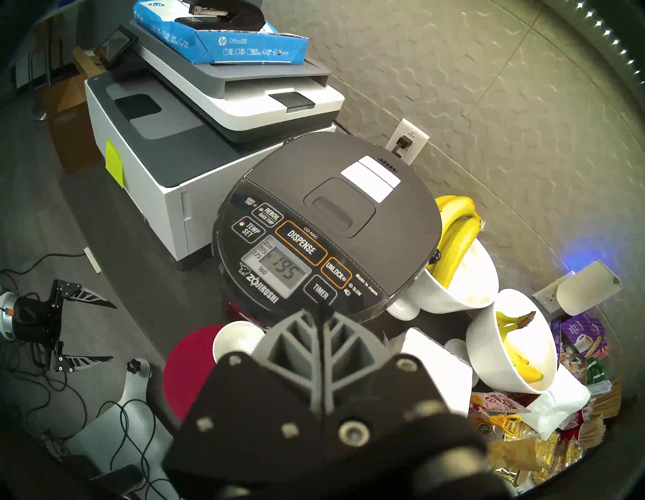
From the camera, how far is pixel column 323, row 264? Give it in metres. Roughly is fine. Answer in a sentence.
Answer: The distance from the camera to pixel column 323, row 264 is 0.19 metres.
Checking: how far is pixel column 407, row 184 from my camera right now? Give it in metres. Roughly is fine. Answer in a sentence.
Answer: From the viewpoint of this photo, pixel column 407, row 184 is 0.29 metres away.
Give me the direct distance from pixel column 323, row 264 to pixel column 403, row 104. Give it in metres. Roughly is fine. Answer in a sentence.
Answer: The direct distance between pixel column 323, row 264 and pixel column 403, row 104 works out to 0.49 metres.
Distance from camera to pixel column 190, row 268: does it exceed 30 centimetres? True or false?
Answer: True.
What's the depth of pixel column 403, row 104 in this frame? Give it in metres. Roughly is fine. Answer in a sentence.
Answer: The z-distance from the camera to pixel column 403, row 104 is 0.51 metres.
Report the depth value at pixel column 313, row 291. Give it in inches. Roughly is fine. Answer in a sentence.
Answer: Pixel column 313, row 291 is at a depth of 7 inches.
